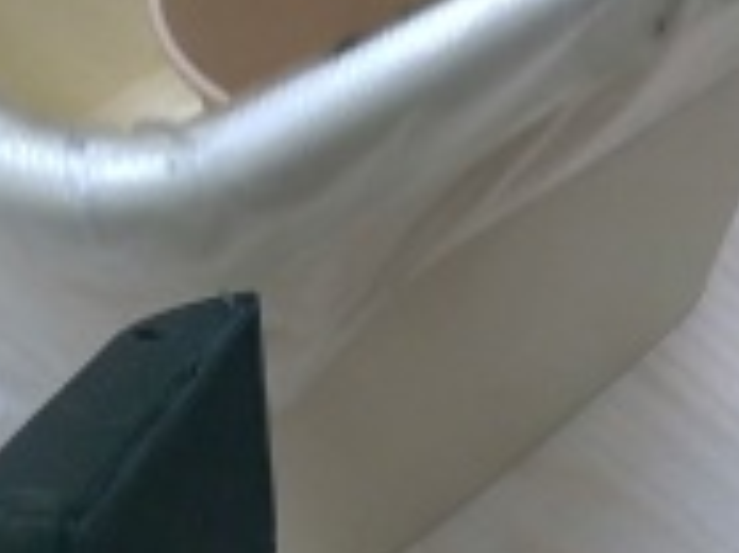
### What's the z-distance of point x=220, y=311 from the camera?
93 millimeters

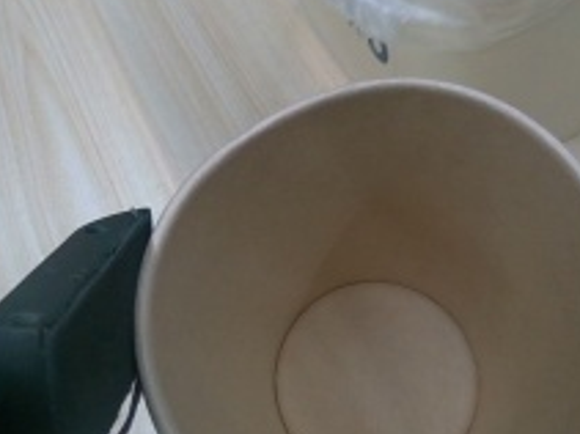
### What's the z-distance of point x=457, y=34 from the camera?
156 millimeters

